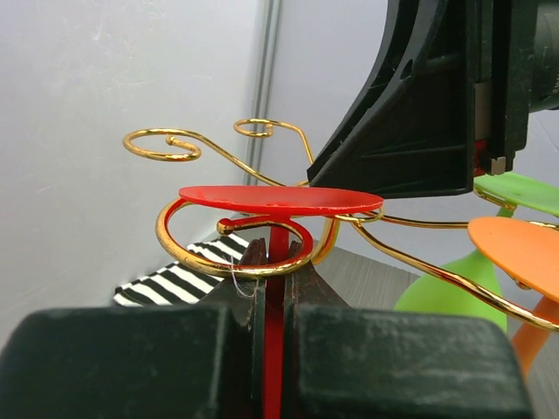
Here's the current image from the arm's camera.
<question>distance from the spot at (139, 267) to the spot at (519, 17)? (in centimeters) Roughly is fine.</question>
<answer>Just about 58 centimeters.</answer>
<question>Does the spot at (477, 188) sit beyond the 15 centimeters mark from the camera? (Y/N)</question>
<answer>Y.</answer>
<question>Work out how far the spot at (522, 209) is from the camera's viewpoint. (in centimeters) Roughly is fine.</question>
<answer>66 centimeters from the camera.</answer>
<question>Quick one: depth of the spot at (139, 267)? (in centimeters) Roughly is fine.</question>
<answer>The depth is 58 centimeters.</answer>
